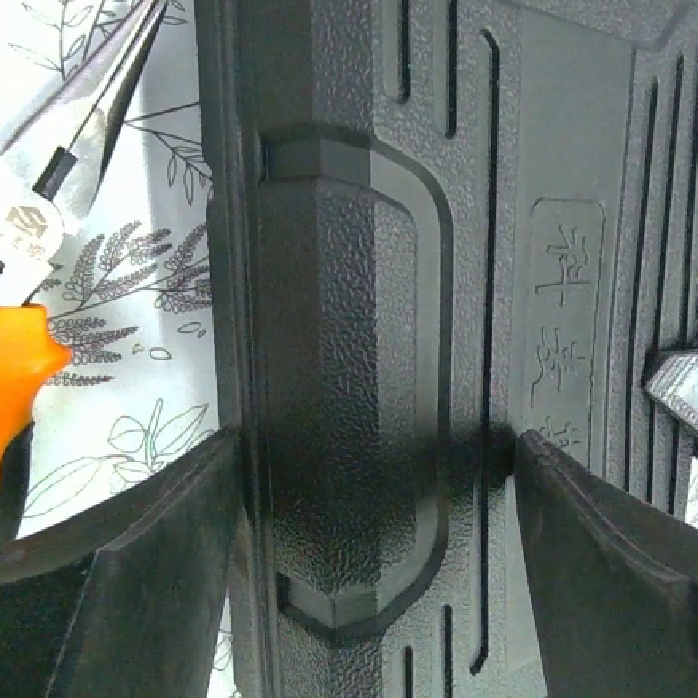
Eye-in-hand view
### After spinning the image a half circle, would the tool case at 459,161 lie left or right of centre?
left

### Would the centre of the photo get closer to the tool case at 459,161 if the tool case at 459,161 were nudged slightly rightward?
no

